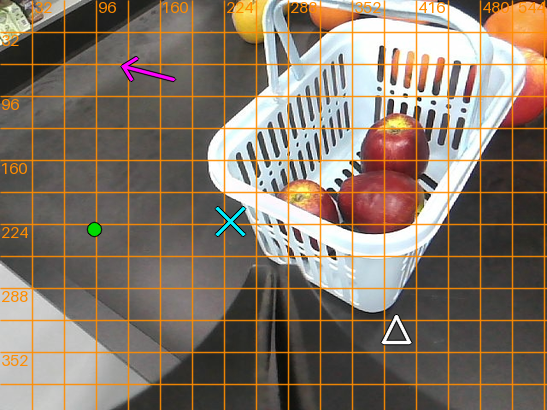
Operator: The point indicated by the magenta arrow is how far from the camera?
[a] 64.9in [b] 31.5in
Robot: b
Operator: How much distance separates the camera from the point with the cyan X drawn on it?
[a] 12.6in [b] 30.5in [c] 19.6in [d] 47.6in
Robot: c
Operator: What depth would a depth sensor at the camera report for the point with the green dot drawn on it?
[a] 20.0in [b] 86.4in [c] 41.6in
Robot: a
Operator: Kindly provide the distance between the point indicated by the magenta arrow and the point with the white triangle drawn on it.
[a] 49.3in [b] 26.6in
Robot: b
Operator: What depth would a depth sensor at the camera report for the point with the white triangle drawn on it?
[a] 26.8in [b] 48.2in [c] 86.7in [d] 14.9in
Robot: d
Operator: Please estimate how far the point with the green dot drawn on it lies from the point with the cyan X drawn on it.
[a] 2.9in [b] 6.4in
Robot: b
